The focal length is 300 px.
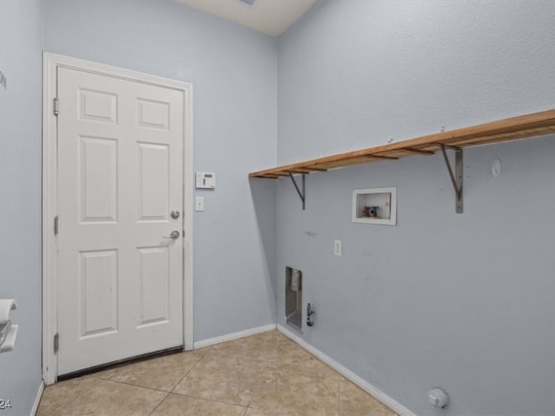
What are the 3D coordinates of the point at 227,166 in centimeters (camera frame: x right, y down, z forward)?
(-42, -35, 252)

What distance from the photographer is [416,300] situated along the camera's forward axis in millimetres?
1615

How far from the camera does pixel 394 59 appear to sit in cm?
174

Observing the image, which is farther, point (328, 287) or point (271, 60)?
point (271, 60)

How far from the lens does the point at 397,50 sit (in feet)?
5.64

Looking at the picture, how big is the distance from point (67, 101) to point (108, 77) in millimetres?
311

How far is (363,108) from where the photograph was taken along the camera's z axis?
1.93m

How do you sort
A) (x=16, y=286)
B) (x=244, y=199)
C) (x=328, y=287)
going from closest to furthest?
1. (x=16, y=286)
2. (x=328, y=287)
3. (x=244, y=199)

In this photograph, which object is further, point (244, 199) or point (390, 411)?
point (244, 199)

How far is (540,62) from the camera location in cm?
119

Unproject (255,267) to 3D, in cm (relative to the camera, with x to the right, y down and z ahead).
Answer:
(-20, 53, 266)

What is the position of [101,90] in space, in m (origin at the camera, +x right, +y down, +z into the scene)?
(-1.18, -0.79, 1.99)

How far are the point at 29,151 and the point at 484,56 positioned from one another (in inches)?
86.3

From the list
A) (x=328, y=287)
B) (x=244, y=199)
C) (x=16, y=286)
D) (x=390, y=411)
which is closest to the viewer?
(x=16, y=286)

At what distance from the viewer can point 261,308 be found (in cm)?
270

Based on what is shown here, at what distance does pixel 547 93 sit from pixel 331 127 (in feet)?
3.92

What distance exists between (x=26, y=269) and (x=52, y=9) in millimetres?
1612

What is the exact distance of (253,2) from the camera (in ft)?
7.52

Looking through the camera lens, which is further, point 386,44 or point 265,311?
point 265,311

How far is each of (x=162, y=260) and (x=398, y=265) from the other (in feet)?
5.31

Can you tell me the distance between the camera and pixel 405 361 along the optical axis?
1.66 meters

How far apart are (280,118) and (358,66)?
913 mm

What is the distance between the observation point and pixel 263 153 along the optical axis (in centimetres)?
270
